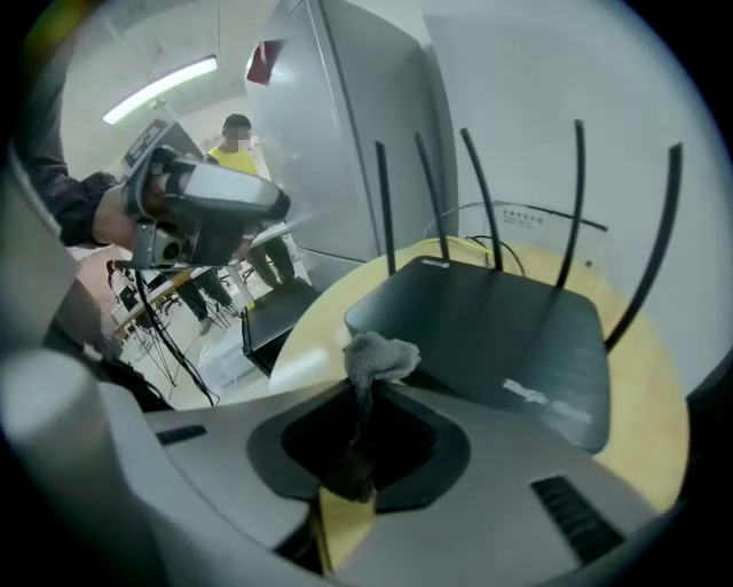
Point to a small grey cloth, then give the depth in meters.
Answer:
(378, 354), 0.102 meters

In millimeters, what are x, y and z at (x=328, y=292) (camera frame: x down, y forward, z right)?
(4, 325, -72)

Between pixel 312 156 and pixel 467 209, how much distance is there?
475 millimetres

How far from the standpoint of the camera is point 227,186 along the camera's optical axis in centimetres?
9.9

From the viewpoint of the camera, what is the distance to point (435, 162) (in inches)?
23.20

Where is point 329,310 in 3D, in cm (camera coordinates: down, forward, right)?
(3.2, 28.2, -6.1)

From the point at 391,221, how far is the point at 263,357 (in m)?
0.657

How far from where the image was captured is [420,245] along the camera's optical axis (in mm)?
406

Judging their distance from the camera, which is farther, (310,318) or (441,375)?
(310,318)

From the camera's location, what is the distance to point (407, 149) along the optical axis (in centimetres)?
45.0

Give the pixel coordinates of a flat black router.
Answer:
(494, 335)

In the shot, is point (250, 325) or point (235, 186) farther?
point (250, 325)

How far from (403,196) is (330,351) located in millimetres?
502

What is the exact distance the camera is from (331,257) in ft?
1.946

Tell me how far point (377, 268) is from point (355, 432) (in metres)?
0.300

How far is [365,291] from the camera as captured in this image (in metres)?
0.301

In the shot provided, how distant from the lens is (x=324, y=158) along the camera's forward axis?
0.357m

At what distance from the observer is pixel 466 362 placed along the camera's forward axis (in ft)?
0.370

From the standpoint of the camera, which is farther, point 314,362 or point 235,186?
point 314,362
